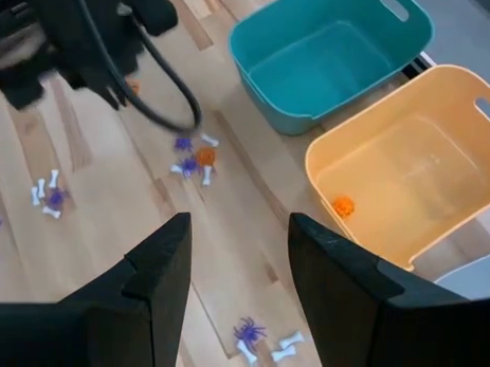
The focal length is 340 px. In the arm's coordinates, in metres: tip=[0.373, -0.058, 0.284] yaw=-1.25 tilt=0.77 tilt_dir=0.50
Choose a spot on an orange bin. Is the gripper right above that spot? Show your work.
Orange bin: pixel (441, 149)
Where the gripper would land: (269, 290)
Offset right in the image ≈ 0.206 m
Offset up in the image ≈ 0.152 m
Image right, in the arm's axes = (cos(yaw), sin(yaw)) = (cos(-1.25), sin(-1.25)) = (0.315, -0.949)
Image up, in the arm's axes = (-sin(yaw), cos(yaw)) = (0.949, 0.315)
Move = offset right · image right + offset up · image up = 0.206 · (0.315, -0.949) + 0.152 · (0.949, 0.315) = (0.209, -0.148) m
Goal = tip + move = (0.373, -0.058) + (0.209, -0.148) = (0.582, -0.206) m
Length of the move = √(0.209² + (-0.148)²) = 0.256 m
Lined up (within 0.02 m)? 0.256 ≥ 0.02, so no
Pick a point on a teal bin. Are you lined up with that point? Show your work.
Teal bin: pixel (336, 37)
Where the gripper would land: (269, 290)
Offset right in the image ≈ 0.109 m
Offset up in the image ≈ 0.322 m
Image right, in the arm's axes = (cos(yaw), sin(yaw)) = (cos(-1.25), sin(-1.25)) = (0.315, -0.949)
Image up, in the arm's axes = (-sin(yaw), cos(yaw)) = (0.949, 0.315)
Move = offset right · image right + offset up · image up = 0.109 · (0.315, -0.949) + 0.322 · (0.949, 0.315) = (0.340, -0.002) m
Goal = tip + move = (0.373, -0.058) + (0.340, -0.002) = (0.713, -0.060) m
Length of the move = √(0.340² + (-0.002)²) = 0.340 m
Lined up (within 0.02 m)? 0.340 ≥ 0.02, so no
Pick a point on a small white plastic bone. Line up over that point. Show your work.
Small white plastic bone: pixel (241, 346)
Where the gripper would land: (269, 290)
Offset right in the image ≈ -0.032 m
Offset up in the image ≈ -0.055 m
Image right, in the arm's axes = (cos(yaw), sin(yaw)) = (cos(-1.25), sin(-1.25)) = (0.315, -0.949)
Image up, in the arm's axes = (-sin(yaw), cos(yaw)) = (0.949, 0.315)
Move = offset right · image right + offset up · image up = -0.032 · (0.315, -0.949) + (-0.055) · (0.949, 0.315) = (-0.062, 0.013) m
Goal = tip + move = (0.373, -0.058) + (-0.062, 0.013) = (0.311, -0.045) m
Length of the move = √((-0.062)² + 0.013²) = 0.063 m
Already lined up (within 0.02 m)? 0.063 ≥ 0.02, so no
